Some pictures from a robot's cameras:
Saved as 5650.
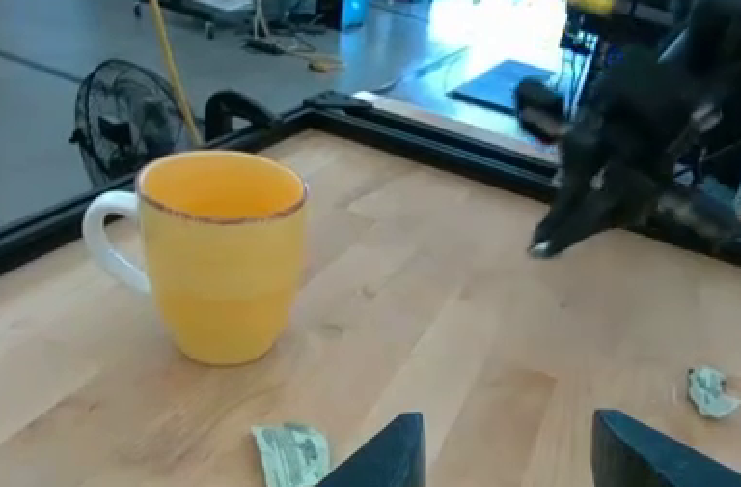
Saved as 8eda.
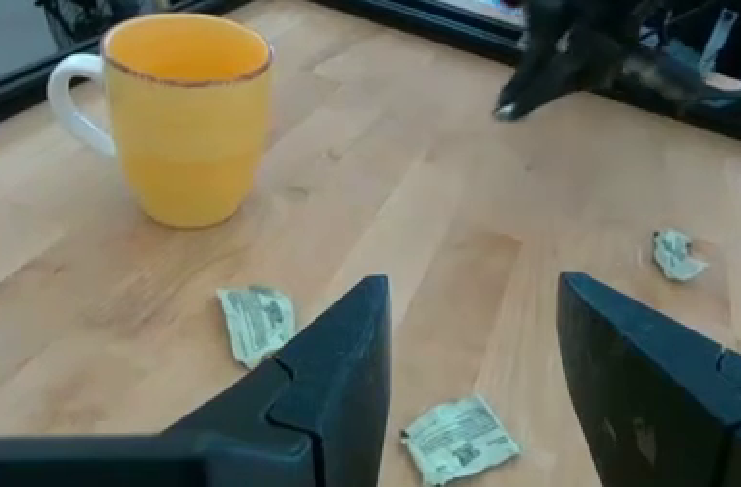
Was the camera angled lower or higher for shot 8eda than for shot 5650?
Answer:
Lower.
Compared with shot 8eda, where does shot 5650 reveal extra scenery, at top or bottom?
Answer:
Top.
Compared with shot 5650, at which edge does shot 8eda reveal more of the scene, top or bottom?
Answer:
Bottom.
